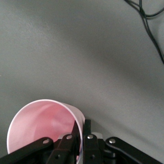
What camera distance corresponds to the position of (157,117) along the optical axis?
21.2 cm

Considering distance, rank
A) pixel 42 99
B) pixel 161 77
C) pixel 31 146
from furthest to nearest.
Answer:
1. pixel 42 99
2. pixel 161 77
3. pixel 31 146

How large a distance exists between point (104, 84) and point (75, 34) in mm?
108

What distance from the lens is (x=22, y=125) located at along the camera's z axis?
14.7cm

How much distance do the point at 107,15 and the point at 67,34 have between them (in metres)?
0.085

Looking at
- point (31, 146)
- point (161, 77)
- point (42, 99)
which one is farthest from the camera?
point (42, 99)

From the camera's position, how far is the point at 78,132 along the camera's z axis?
13.2 cm

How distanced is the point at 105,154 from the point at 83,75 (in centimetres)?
15.1

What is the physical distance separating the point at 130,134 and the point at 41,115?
0.146 meters

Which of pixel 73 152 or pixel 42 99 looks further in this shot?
pixel 42 99

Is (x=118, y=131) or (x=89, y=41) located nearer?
(x=118, y=131)

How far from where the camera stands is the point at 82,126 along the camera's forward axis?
0.143 metres

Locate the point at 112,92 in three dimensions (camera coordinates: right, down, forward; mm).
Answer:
(53, 18, 228)

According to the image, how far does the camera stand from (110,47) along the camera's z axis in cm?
23.8

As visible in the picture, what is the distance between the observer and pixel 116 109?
22.4 centimetres

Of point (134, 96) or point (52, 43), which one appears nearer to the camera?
point (134, 96)

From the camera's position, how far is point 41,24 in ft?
0.866

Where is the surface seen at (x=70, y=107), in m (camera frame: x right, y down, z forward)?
(-0.013, 0.031, 0.162)

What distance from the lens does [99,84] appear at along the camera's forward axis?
0.765ft

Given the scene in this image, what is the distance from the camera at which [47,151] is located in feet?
0.351

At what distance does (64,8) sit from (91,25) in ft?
0.214

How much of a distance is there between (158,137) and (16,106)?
255mm

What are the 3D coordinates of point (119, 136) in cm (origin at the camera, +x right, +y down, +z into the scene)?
(6.4, 9.1, 21.8)
